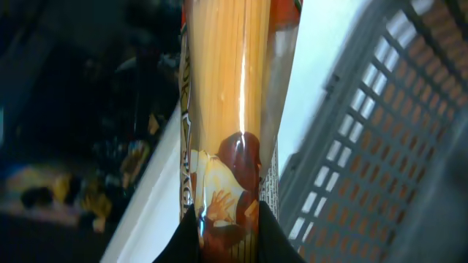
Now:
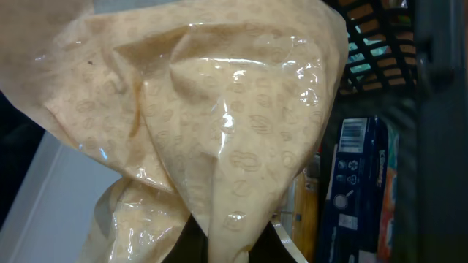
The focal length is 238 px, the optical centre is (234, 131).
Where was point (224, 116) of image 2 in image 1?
out of view
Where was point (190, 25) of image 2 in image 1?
out of view
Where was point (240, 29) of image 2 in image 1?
out of view
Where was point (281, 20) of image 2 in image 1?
out of view
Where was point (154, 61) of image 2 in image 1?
out of view
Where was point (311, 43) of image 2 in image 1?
out of view
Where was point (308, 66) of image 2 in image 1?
out of view
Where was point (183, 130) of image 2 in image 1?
out of view
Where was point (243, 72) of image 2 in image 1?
out of view
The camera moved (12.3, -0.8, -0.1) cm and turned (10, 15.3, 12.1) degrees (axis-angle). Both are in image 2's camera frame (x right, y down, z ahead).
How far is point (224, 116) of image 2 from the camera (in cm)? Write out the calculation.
Match in image 1: out of view, so can't triangulate
Depth by eye ≈ 9.2 cm
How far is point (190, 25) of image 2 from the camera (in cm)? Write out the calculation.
Match in image 1: out of view, so can't triangulate
Depth by eye ≈ 10.4 cm
